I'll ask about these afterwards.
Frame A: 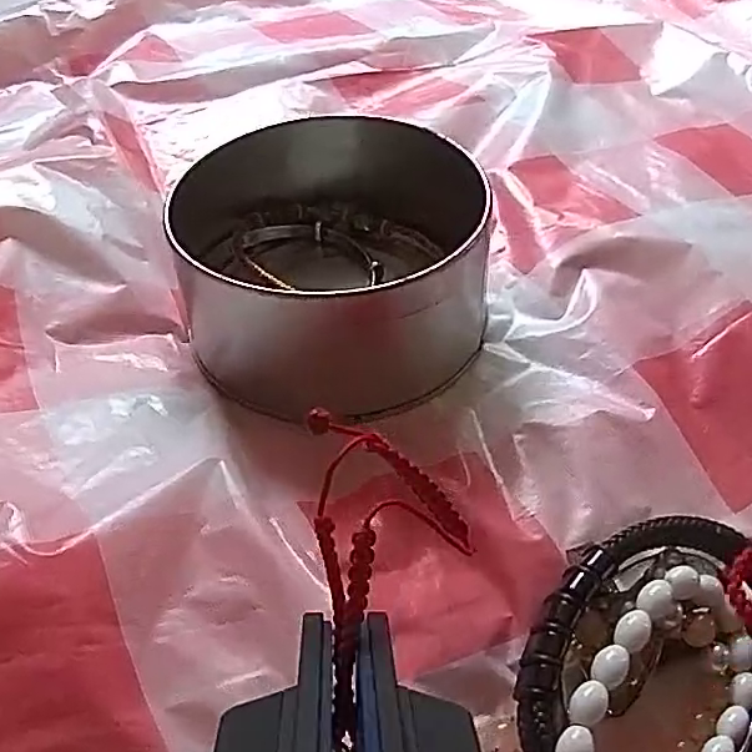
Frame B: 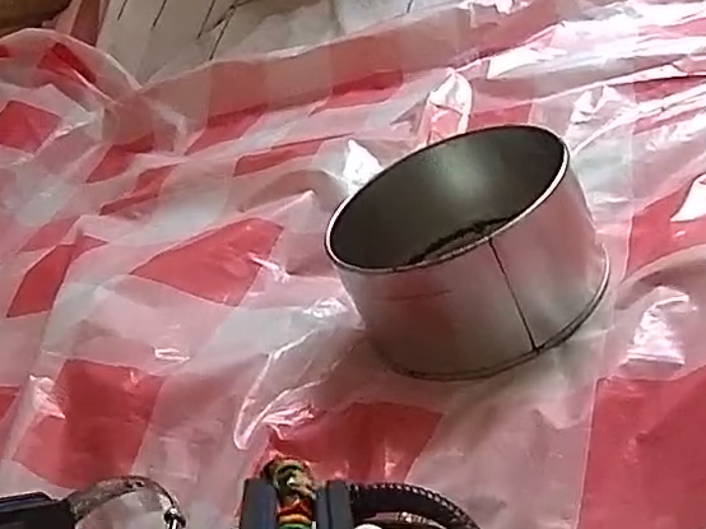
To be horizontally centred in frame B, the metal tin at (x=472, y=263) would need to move left.
